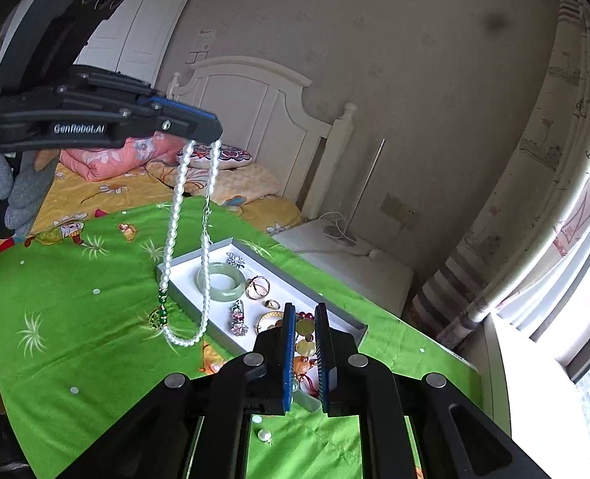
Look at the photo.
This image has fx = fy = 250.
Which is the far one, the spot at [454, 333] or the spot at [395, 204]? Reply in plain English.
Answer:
It would be the spot at [395, 204].
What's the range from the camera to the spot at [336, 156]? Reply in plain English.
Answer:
It's 1070 mm away.
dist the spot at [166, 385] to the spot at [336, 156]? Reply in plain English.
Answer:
It comes to 1114 mm.
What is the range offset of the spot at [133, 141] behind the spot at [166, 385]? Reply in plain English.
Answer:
920 mm, approximately.
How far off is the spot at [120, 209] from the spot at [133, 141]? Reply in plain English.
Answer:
Looks like 489 mm.
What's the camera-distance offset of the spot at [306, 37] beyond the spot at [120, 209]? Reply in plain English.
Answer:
Something like 288 mm.
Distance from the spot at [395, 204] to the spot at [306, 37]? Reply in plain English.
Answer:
I get 1007 mm.
